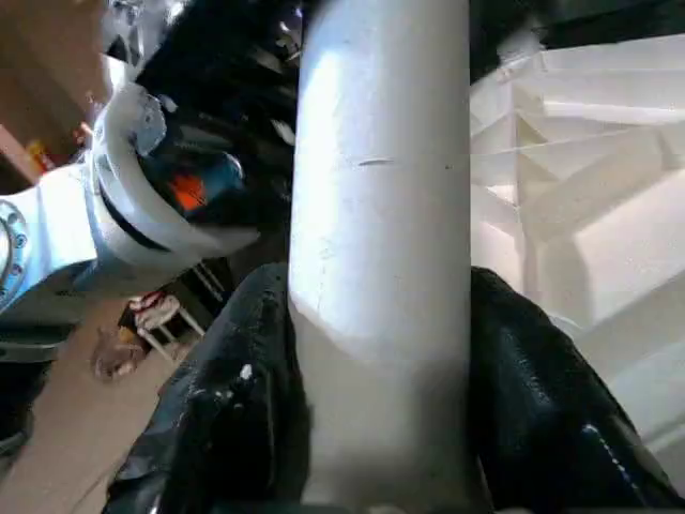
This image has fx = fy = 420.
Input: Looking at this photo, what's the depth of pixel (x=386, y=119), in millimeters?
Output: around 81 millimeters
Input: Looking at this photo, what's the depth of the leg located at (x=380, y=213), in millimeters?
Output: around 79 millimeters
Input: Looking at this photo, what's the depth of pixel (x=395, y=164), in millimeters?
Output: around 80 millimeters
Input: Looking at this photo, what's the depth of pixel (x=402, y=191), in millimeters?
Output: around 79 millimeters
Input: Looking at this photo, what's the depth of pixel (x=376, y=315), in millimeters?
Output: around 77 millimeters
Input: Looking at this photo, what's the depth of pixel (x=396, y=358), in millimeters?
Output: around 76 millimeters
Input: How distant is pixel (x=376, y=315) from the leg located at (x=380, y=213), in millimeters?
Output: around 19 millimeters
